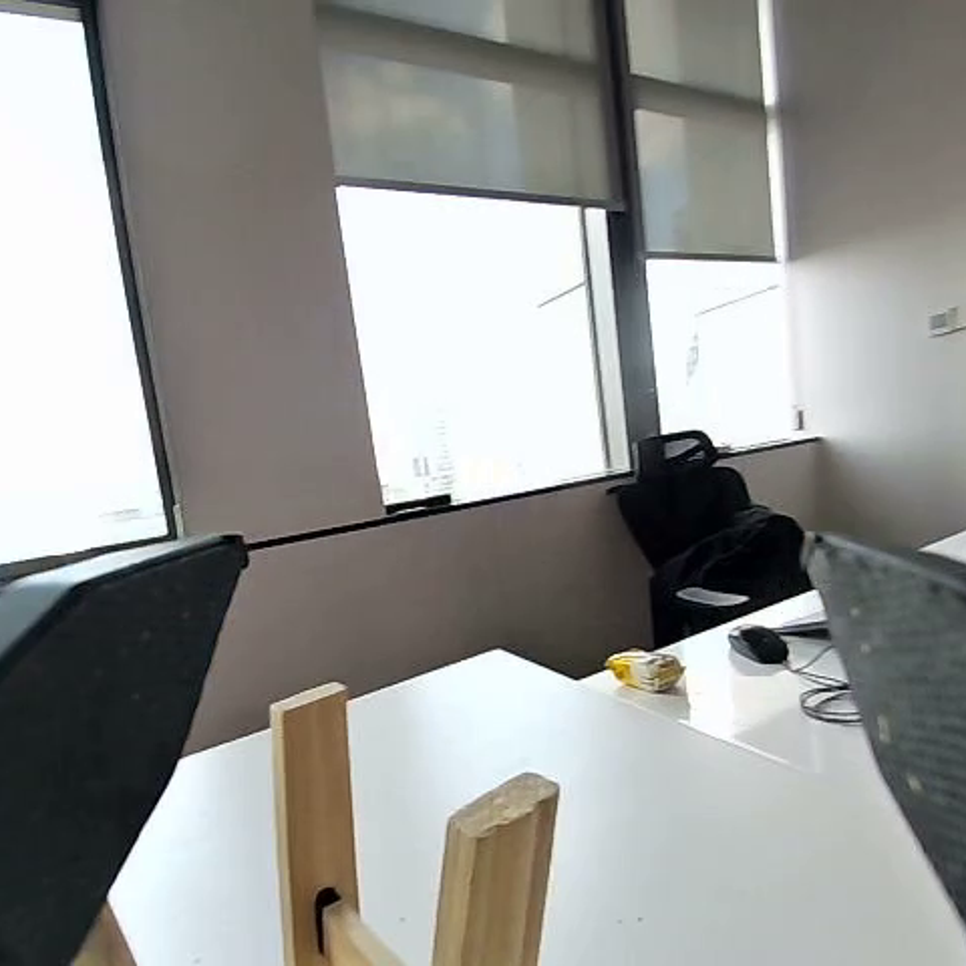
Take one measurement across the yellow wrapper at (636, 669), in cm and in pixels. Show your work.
Actual size ≈ 10.2 cm
Opposite edges: (606, 665), (679, 676)
Apparent size = √((679 - 606)² + (676 - 665)²) = 74 px
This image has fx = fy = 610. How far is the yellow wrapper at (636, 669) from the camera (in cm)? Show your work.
Distance from the camera = focal length × actual size / apparent size = 610 × 10.2 / 74 = 84.1 cm
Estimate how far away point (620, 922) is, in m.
0.440
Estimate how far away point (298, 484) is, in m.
1.509
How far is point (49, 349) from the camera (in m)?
1.352
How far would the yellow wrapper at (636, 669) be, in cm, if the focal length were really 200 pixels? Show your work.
Distance from the camera = focal length × actual size / apparent size = 200 × 10.2 / 74 = 27.6 cm
